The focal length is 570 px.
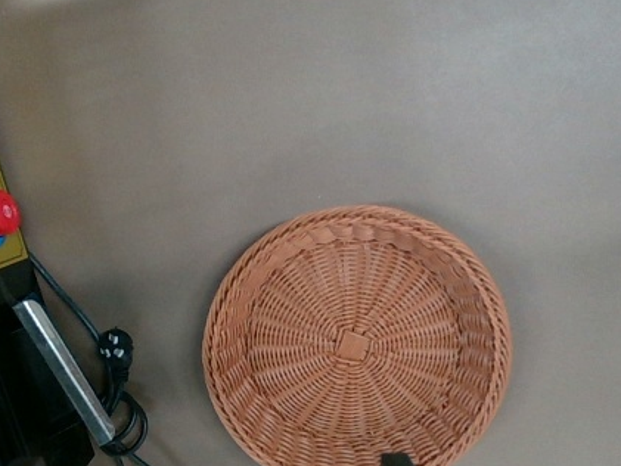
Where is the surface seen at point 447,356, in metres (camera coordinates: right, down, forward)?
(0.139, 0.126, 0.581)

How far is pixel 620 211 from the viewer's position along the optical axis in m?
0.574

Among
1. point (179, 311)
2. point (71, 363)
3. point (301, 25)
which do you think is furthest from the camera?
point (179, 311)

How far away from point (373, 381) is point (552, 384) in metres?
0.190

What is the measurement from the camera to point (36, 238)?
57.6 cm

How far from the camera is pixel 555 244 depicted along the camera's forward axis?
22.79 inches

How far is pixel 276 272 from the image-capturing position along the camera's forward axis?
56.9cm

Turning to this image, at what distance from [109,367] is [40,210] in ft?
0.578

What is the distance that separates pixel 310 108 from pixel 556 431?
42.7 centimetres

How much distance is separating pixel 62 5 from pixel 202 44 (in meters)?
0.137

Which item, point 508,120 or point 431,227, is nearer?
point 431,227

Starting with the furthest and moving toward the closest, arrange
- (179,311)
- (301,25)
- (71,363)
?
1. (179,311)
2. (301,25)
3. (71,363)

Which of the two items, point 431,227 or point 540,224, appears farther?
point 540,224

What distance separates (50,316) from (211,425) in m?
0.207

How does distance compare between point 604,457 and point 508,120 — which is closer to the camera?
point 508,120

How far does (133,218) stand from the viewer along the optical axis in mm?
574

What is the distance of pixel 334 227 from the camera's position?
54.0 centimetres

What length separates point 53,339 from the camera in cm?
48.8

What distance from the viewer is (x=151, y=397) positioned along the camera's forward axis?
602 millimetres

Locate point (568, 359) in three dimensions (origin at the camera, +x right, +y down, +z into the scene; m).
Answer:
(0.268, 0.132, 0.596)

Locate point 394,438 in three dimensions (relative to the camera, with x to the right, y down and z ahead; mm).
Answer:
(88, 216, 588)

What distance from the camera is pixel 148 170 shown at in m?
0.567

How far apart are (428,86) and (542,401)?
348mm
